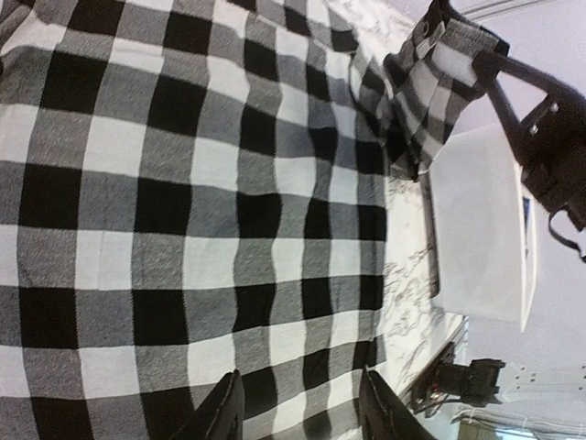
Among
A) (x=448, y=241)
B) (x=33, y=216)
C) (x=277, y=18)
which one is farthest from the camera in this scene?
(x=448, y=241)

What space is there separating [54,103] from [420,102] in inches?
11.42

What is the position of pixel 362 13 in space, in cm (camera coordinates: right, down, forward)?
(10.3, -34.6, 41.5)

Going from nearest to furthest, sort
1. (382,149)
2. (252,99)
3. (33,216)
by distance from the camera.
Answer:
1. (33,216)
2. (252,99)
3. (382,149)

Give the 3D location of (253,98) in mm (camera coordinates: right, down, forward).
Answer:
(-41, -113, 258)

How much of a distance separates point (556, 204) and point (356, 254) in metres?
0.217

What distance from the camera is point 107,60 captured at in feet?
0.536

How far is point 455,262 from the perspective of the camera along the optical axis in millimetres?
454

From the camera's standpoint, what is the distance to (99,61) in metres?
0.161

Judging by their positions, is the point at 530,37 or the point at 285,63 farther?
the point at 530,37

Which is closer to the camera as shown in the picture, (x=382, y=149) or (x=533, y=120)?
(x=533, y=120)

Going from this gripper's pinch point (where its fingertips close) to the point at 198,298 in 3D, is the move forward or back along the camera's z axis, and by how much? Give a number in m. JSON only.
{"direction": "forward", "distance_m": 0.121}

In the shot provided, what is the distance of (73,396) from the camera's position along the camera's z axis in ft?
0.473

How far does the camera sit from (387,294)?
15.72 inches

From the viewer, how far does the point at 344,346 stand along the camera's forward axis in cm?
32.3

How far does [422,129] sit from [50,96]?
31.9 cm

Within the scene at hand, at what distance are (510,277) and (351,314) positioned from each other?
0.261 metres

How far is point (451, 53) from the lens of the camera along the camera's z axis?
0.581 feet

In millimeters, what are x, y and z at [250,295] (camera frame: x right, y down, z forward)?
(-39, 56, 244)

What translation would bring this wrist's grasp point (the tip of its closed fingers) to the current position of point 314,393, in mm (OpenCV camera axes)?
(15, 121, 197)

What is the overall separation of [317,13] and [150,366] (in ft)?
1.367

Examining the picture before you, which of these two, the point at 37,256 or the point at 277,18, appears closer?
the point at 37,256

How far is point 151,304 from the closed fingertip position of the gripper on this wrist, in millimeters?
140

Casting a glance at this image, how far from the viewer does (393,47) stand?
474 millimetres

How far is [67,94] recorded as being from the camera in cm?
15.3

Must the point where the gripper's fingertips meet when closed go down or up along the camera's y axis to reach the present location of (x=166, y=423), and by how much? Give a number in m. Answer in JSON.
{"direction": "down", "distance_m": 0.091}

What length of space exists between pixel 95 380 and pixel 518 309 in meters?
0.510
